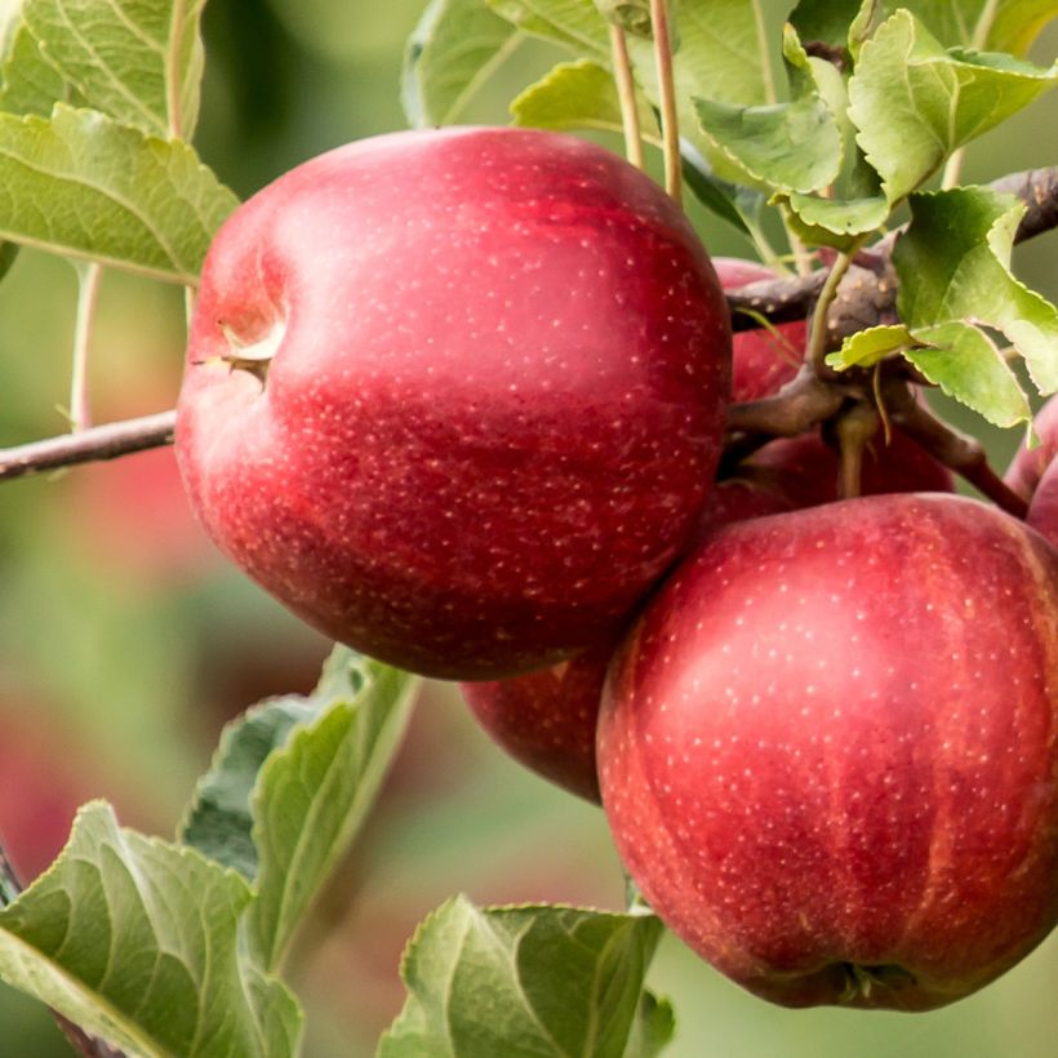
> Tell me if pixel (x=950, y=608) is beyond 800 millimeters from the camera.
No.
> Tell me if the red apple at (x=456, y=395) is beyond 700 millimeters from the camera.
No.
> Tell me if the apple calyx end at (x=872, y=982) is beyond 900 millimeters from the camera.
No.
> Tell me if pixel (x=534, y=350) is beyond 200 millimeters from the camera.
Yes.
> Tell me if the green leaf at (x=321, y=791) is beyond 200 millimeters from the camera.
Yes.
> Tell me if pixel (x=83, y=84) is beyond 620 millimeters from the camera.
No.
